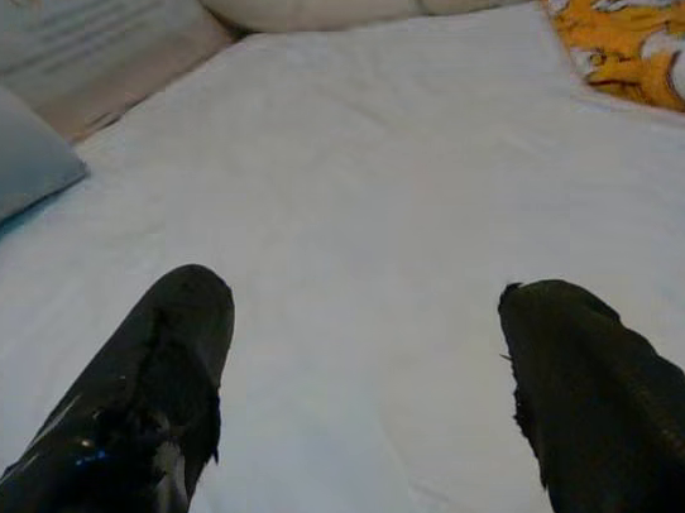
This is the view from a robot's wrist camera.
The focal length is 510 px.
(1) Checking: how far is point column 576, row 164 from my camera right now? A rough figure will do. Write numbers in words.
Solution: fifty-two centimetres
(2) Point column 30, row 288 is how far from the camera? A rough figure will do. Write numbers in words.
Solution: forty-seven centimetres
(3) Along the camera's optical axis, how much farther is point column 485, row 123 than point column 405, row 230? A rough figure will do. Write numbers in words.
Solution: sixteen centimetres
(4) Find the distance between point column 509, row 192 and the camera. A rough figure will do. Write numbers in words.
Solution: fifty centimetres
